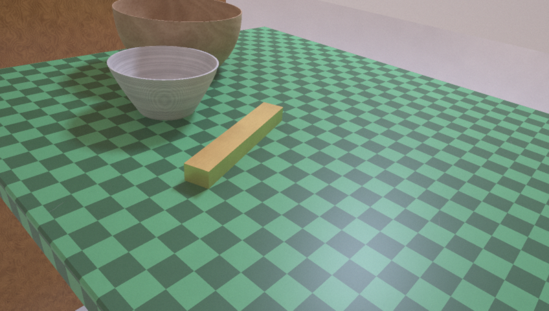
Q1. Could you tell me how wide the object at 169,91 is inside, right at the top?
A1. 4.6in

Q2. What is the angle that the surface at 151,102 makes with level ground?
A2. 63°

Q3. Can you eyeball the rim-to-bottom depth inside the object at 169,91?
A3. 2.1in

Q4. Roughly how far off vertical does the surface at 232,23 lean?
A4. 1°

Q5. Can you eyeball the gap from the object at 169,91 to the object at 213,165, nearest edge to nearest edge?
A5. 2.2in

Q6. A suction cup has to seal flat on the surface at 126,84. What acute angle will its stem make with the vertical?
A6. 67°

